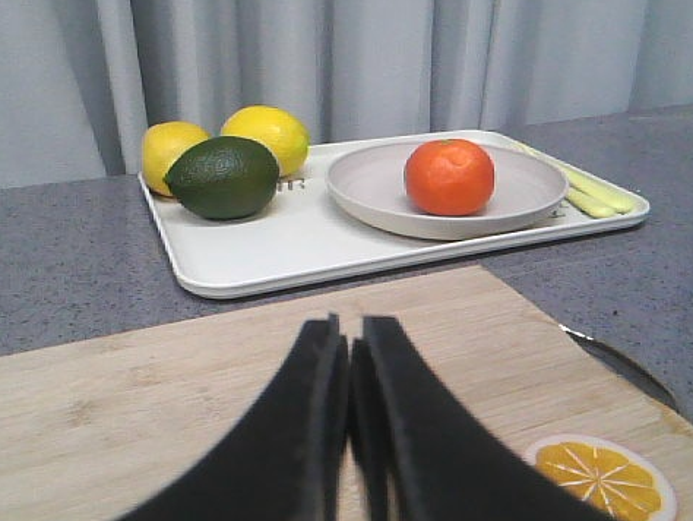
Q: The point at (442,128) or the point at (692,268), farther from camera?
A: The point at (442,128).
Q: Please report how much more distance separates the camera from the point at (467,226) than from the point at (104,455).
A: 7.8 inches.
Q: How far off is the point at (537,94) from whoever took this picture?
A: 34.4 inches.
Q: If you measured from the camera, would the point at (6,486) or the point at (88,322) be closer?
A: The point at (6,486).
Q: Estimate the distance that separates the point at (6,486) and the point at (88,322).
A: 6.0 inches.
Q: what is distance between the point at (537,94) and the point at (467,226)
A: 17.3 inches.
